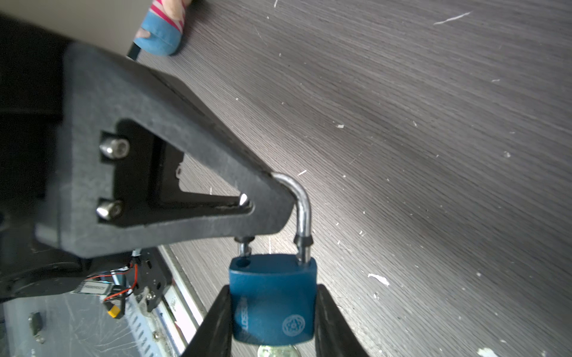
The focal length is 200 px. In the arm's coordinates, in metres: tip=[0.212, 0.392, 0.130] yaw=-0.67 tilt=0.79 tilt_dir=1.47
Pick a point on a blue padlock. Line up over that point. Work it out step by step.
Blue padlock: pixel (274, 309)
Where the gripper would land: (270, 294)
Gap right in the image ≈ 0.008 m
Gap up in the image ≈ -0.002 m
Image right, in the arm's axes = (cos(yaw), sin(yaw)) = (cos(-0.67), sin(-0.67)) = (0.784, -0.621)
Image up, in the arm's axes = (-sin(yaw), cos(yaw)) = (0.621, 0.784)
Move = gap right × image right + gap up × image up = 0.008 × (0.784, -0.621) + (-0.002) × (0.621, 0.784) = (0.005, -0.007) m
Goal = tip + move = (0.212, 0.392) + (0.005, -0.007) = (0.217, 0.385) m
Length of the move = √(0.005² + (-0.007)²) = 0.009 m
Lined up to begin with (within 0.02 m)? 0.009 < 0.02, so yes
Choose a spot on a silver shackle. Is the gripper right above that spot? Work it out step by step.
Silver shackle: pixel (302, 201)
Where the gripper would land: (270, 294)
Gap right in the image ≈ 0.021 m
Gap up in the image ≈ 0.040 m
Image right, in the arm's axes = (cos(yaw), sin(yaw)) = (cos(-0.67), sin(-0.67)) = (0.784, -0.621)
Image up, in the arm's axes = (-sin(yaw), cos(yaw)) = (0.621, 0.784)
Move = gap right × image right + gap up × image up = 0.021 × (0.784, -0.621) + 0.040 × (0.621, 0.784) = (0.041, 0.018) m
Goal = tip + move = (0.212, 0.392) + (0.041, 0.018) = (0.253, 0.410) m
Length of the move = √(0.041² + 0.018²) = 0.045 m
Lined up (within 0.02 m)? 0.045 ≥ 0.02, so no
